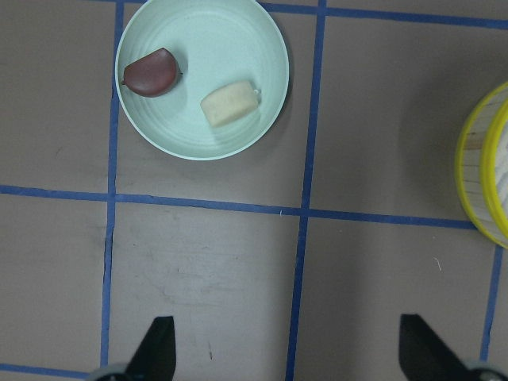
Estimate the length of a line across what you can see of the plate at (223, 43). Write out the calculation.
Physical span ≈ 19.9 cm
Edge pixels: (116, 80), (288, 80)
Span in pixels = 288 − 116 = 172 px
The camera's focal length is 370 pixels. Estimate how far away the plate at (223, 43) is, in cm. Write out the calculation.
Distance from the camera = focal length × physical span ÷ span in pixels = 370 × 19.9 ÷ 172 = 42.8 cm
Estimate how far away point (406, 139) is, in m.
0.44
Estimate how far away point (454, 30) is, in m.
0.43
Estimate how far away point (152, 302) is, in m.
0.47
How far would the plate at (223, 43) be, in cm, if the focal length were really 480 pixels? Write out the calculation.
Distance from the camera = focal length × physical span ÷ span in pixels = 480 × 19.9 ÷ 172 = 55.5 cm
